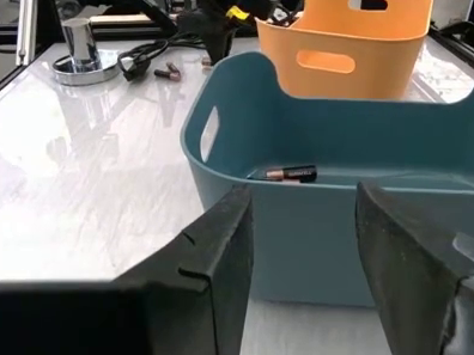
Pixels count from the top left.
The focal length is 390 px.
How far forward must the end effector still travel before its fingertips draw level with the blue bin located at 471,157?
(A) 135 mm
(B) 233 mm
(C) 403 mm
B
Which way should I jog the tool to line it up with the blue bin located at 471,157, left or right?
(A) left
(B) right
B
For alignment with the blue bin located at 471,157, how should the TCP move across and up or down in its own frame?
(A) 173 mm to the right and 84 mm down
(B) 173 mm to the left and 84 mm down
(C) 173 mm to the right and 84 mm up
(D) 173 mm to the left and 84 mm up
A
